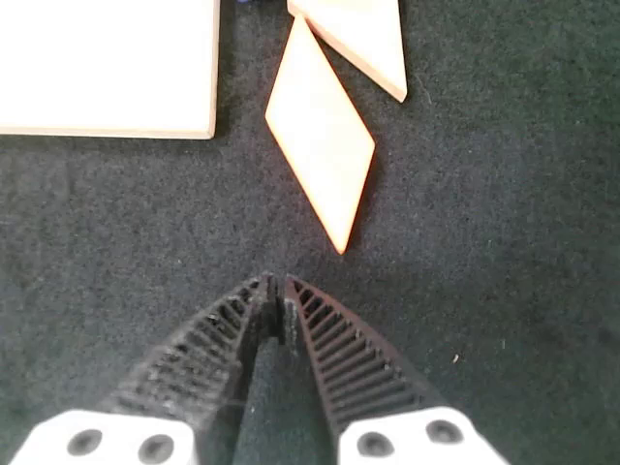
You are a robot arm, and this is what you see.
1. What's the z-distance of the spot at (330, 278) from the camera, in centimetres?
13.9
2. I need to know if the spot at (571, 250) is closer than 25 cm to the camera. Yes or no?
Yes.
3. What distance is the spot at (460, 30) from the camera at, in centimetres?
14.6
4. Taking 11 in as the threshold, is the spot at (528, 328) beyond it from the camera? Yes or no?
No.
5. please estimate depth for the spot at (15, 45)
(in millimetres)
148
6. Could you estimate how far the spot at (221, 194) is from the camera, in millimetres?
143
